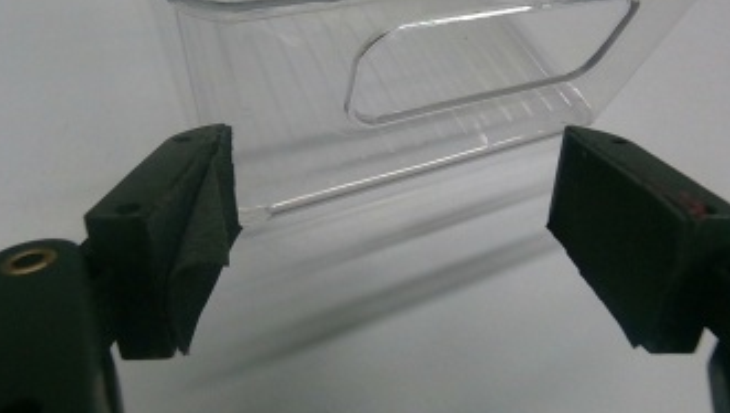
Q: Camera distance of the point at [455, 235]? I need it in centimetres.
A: Maybe 16.1 cm.
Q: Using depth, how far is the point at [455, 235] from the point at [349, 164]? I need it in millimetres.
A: Looks like 43 mm.
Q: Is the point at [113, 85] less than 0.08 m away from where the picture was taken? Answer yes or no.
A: no
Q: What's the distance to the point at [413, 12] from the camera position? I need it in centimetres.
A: Close to 9.7 cm.
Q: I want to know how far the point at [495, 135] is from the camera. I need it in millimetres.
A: Close to 184 mm.
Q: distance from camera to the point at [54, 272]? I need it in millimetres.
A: Roughly 68 mm.
